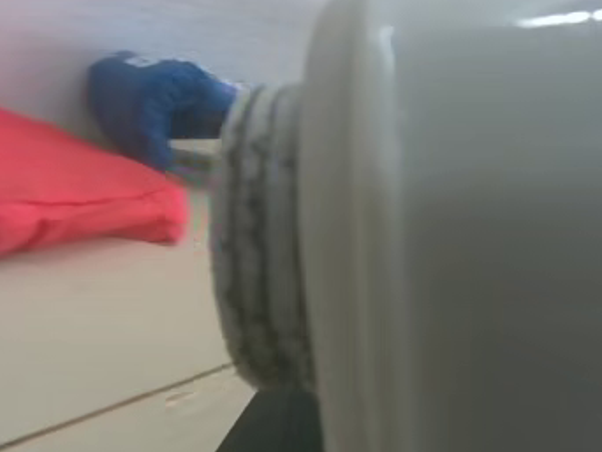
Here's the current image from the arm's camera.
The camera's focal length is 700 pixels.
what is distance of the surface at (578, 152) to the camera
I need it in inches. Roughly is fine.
around 2 inches
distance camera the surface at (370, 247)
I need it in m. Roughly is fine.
around 0.05 meters
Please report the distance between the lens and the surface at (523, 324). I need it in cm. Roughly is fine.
around 5 centimeters
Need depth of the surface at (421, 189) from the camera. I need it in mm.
around 49 millimeters
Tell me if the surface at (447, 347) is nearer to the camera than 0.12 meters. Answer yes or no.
yes
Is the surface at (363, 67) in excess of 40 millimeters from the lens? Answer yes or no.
yes
